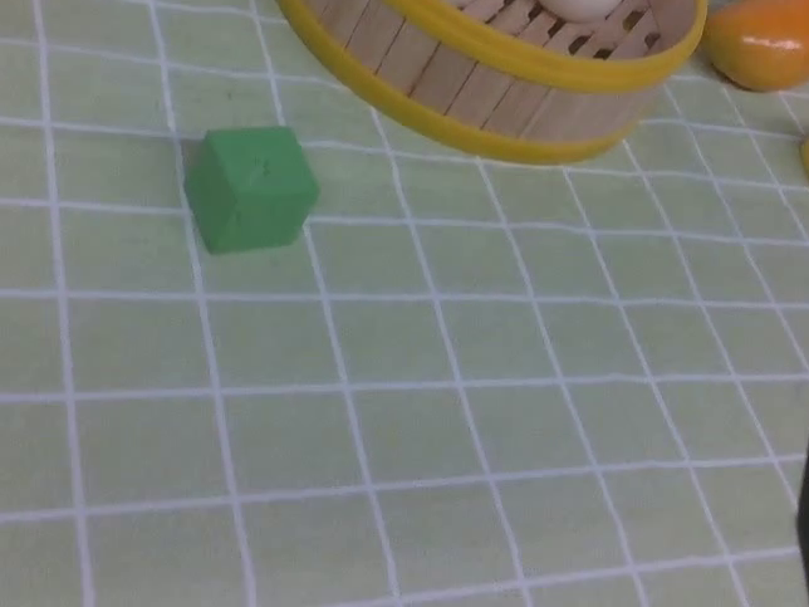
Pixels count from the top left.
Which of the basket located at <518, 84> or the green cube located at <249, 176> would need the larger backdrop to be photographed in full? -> the basket
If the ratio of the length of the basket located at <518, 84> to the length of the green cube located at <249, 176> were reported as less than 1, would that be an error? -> yes
